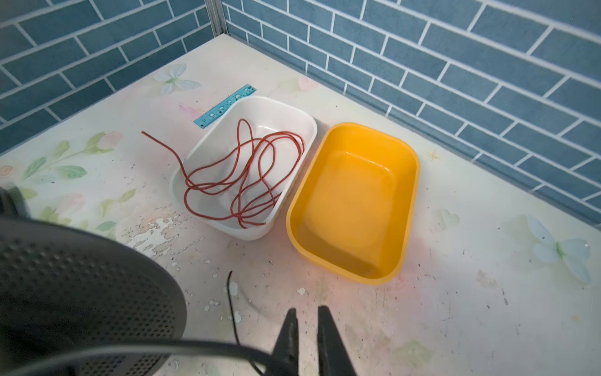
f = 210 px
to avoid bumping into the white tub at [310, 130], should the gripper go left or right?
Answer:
Left
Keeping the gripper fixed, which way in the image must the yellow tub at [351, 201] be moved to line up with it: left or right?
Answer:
Left
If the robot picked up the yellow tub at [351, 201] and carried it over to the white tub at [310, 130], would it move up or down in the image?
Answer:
Up
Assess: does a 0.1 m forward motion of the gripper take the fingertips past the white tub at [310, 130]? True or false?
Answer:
False
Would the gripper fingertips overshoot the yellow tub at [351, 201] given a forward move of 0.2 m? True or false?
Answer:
False
